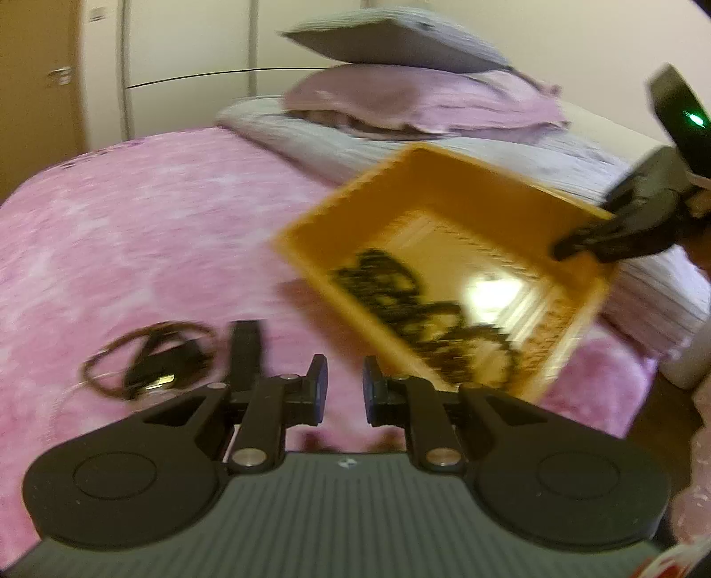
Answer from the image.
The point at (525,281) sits 27 cm from the camera.
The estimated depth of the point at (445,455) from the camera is 6 cm.
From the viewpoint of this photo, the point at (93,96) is 133 cm away.
